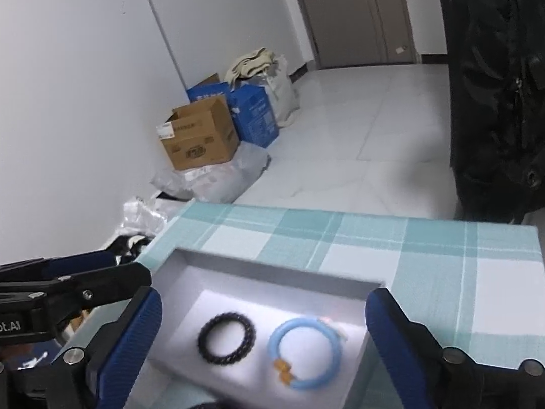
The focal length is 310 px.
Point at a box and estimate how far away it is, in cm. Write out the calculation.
Location: (197, 135)
Endpoints: (164, 147), (233, 124)
Size in the image = sqrt((233 - 164)^2 + (147 - 124)^2) = 73 px
Real size ≈ 29.2 cm
Distance from the camera = focal length * real size / size in the image = 310 * 29.2 / 73 = 124.0 cm
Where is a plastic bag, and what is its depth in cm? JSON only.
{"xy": [214, 183], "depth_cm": 111.6}
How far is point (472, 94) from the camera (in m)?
0.303
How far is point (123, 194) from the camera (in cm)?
113.1
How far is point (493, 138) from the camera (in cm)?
31.2
